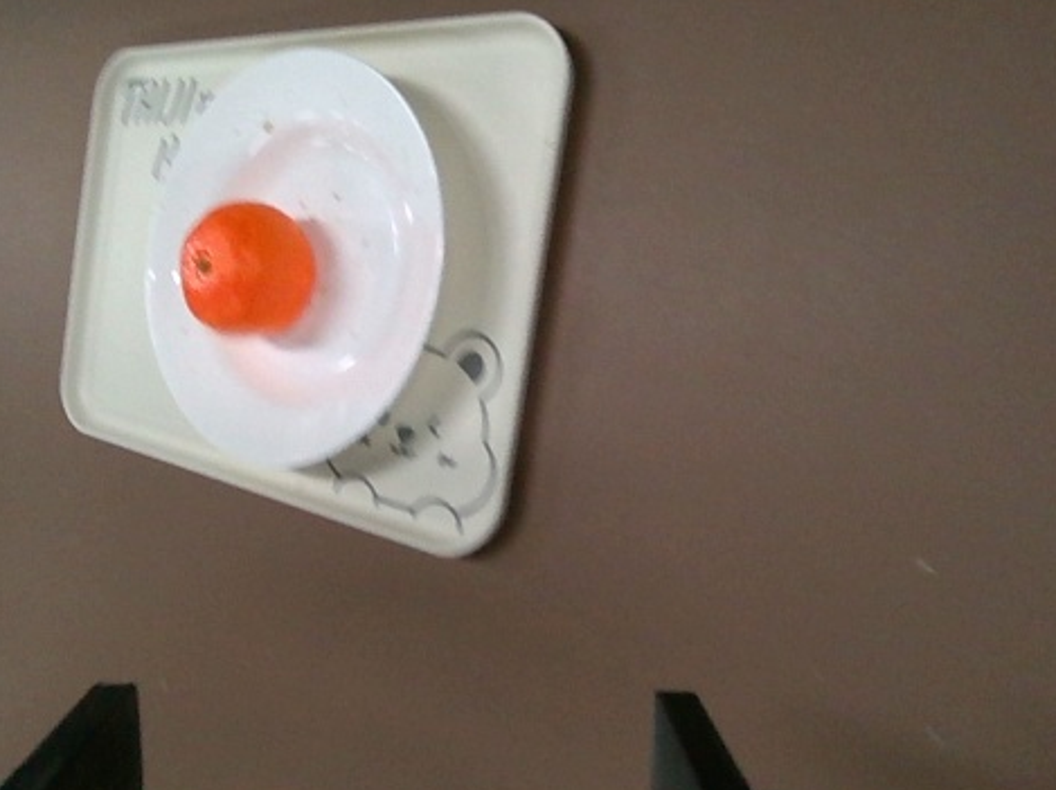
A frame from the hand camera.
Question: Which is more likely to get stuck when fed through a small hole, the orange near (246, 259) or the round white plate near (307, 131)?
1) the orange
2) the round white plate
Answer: 2) the round white plate

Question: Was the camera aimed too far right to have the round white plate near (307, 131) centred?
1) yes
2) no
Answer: 1) yes

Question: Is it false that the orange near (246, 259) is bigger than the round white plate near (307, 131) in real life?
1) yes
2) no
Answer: 1) yes

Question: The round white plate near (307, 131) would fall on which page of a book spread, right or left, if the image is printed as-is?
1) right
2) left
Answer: 2) left

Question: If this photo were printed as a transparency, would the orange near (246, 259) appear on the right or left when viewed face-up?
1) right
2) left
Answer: 2) left

